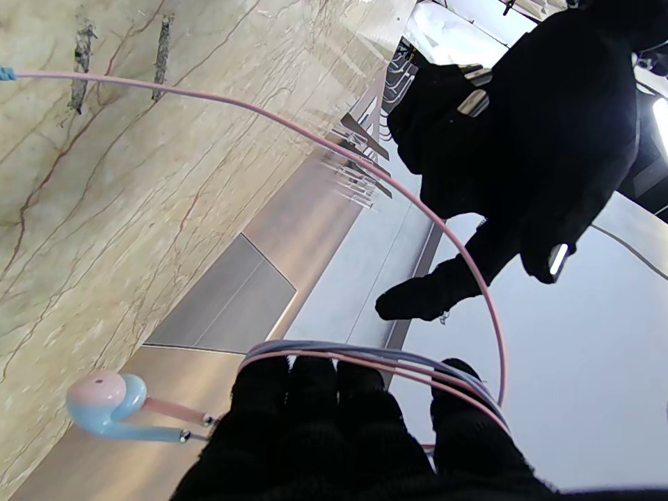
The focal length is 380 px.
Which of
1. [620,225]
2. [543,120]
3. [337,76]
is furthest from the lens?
[620,225]

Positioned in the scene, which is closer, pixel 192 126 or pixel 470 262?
pixel 470 262

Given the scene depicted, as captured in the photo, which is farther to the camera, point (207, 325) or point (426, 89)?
point (207, 325)

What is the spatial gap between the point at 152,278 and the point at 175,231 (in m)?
0.052

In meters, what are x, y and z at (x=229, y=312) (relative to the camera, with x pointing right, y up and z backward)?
(-0.143, -0.086, -0.550)

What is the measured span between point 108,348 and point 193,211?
0.150 metres

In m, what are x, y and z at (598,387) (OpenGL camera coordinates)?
(0.532, -0.278, -0.705)

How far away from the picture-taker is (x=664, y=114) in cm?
281.0

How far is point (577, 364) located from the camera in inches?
28.53

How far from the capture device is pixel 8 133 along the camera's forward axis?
6.87 inches

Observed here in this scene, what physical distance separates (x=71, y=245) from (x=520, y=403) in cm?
67.0

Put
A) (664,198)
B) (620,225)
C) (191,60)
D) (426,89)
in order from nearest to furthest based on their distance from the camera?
(426,89), (191,60), (620,225), (664,198)

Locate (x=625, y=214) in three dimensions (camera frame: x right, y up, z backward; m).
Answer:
(0.981, 0.120, -1.167)

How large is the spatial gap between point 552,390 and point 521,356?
8.2 centimetres

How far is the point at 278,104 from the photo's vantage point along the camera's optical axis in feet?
1.411

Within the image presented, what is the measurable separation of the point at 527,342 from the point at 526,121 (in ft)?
2.180

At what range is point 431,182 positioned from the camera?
0.583 feet

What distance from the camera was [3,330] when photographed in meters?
0.237

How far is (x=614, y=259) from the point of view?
3.255 ft

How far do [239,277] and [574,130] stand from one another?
19.85 inches

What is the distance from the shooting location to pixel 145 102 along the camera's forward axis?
9.41 inches

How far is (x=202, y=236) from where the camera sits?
1.450 feet

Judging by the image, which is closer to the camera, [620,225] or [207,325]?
[207,325]
